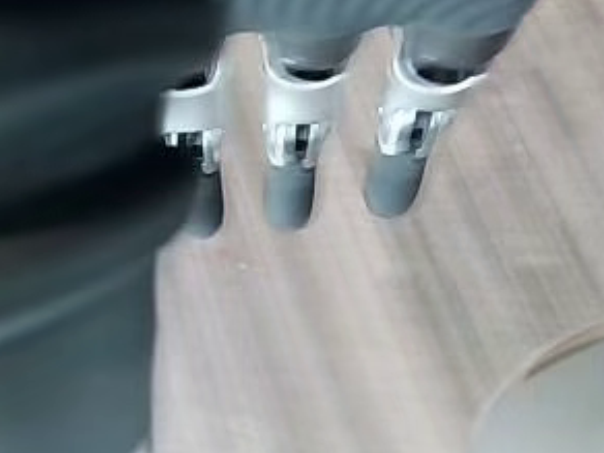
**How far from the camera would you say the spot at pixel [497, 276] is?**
22.4 inches or so.

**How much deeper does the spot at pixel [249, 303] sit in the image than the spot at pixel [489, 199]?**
4.5 inches.

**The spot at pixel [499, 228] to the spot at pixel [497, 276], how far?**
About 1.7 inches apart.

